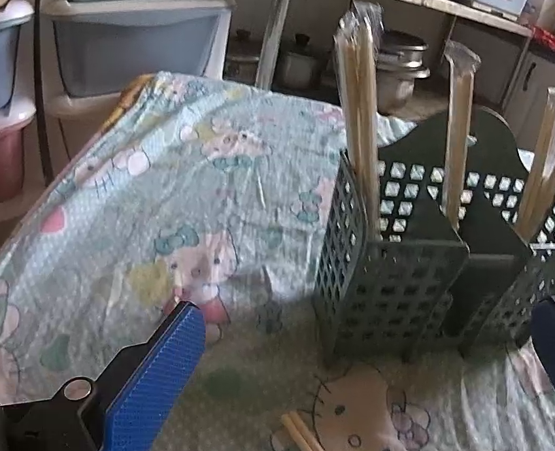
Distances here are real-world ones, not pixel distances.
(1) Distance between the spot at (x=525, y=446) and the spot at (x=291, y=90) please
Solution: 97.8 cm
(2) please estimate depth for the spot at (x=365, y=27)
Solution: 16.6 cm
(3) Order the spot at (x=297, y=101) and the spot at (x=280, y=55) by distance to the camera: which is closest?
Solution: the spot at (x=297, y=101)
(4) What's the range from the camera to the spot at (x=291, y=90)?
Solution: 103.0 cm
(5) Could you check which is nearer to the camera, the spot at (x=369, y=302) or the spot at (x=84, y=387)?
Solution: the spot at (x=84, y=387)
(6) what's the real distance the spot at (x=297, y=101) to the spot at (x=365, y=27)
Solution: 45.4 cm
